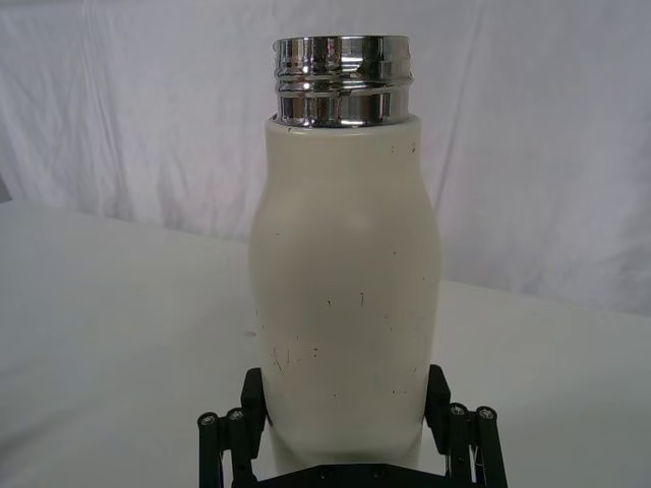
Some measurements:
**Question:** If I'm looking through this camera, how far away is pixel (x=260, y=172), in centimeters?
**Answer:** 55.6 centimeters

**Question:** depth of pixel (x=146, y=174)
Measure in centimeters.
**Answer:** 64.2 centimeters

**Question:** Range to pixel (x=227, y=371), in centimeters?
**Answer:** 32.1 centimeters

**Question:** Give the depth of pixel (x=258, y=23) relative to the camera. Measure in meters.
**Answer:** 0.479 meters

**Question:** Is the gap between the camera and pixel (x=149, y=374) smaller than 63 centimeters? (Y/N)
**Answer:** Y

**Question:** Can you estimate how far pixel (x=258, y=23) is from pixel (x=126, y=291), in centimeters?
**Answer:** 35.0 centimeters

